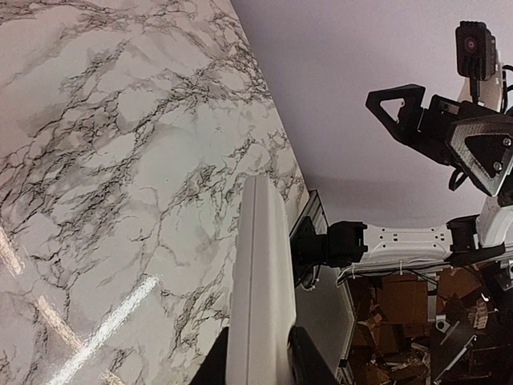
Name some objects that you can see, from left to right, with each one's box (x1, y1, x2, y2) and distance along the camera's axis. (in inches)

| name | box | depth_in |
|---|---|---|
| brown cardboard box | [351, 324, 368, 346] | 78.5 |
| brown cardboard box | [378, 281, 427, 324] | 85.1 |
| brown cardboard box | [379, 324, 400, 355] | 97.2 |
| brown cardboard box | [390, 365, 428, 381] | 101.2 |
| brown cardboard box | [402, 323, 430, 338] | 94.1 |

